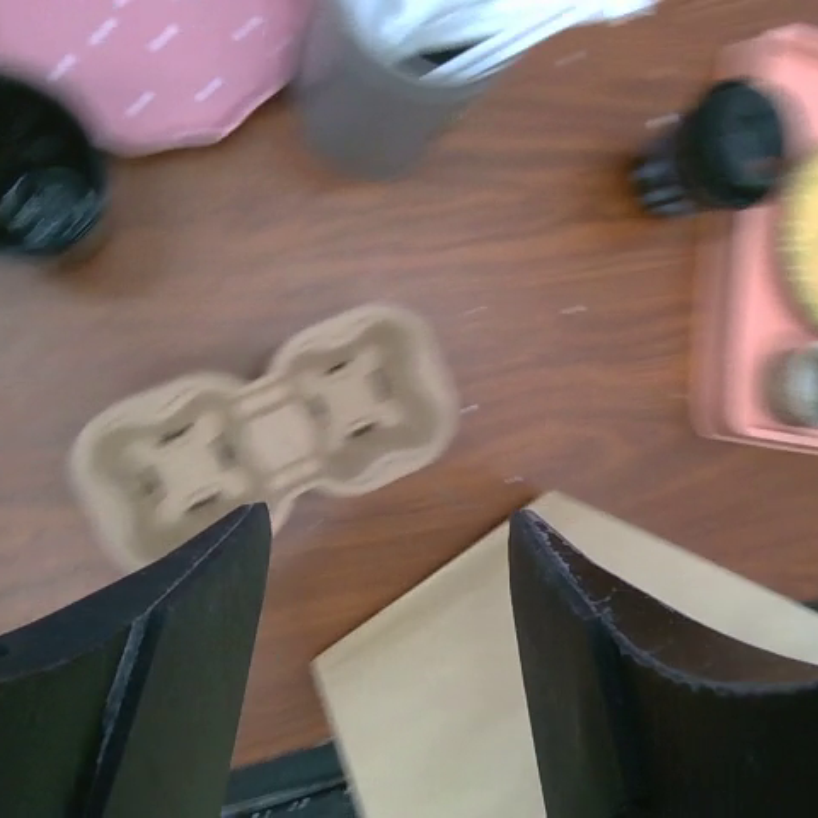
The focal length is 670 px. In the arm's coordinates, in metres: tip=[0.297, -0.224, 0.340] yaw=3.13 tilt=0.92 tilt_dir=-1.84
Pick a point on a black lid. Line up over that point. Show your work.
Black lid: at (731, 137)
Spot straight below the gripper: (266, 471)
Offset right in the image ≈ 0.292 m
Offset up in the image ≈ 0.220 m
Image right, in the arm's axes = (cos(yaw), sin(yaw)) = (cos(3.13), sin(3.13)) = (-1.000, 0.012)
Image up, in the arm's axes = (-sin(yaw), cos(yaw)) = (-0.012, -1.000)
Move = offset right · image right + offset up · image up = 0.292 · (-1.000, 0.012) + 0.220 · (-0.012, -1.000) = (-0.295, -0.216) m
Target = tip + move = (0.297, -0.224) + (-0.295, -0.216) = (0.002, -0.440) m
Length of the move = √((-0.295)² + (-0.216)²) = 0.366 m
Lined up before moving (within 0.02 m)? 0.366 ≥ 0.02, so no
